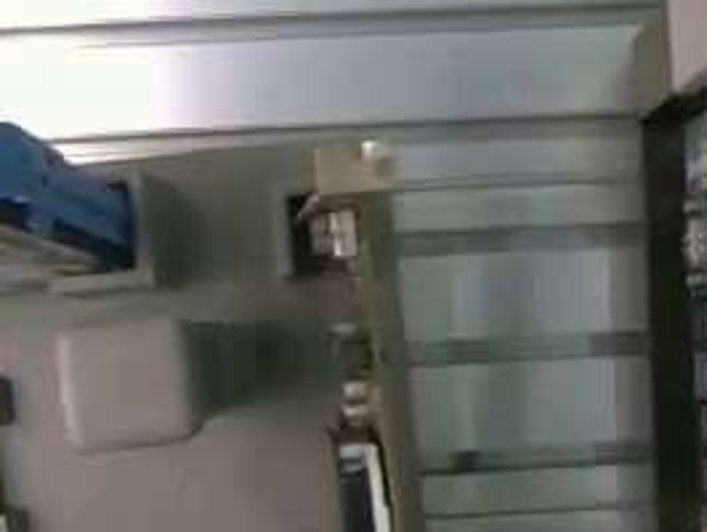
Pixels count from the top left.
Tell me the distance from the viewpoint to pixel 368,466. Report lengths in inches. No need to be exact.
12 in.
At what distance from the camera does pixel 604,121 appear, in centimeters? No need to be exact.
38 cm.
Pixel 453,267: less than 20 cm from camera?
No.
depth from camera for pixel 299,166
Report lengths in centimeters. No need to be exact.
38 cm.
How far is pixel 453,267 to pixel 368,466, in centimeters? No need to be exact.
11 cm.
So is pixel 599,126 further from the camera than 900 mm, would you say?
No.
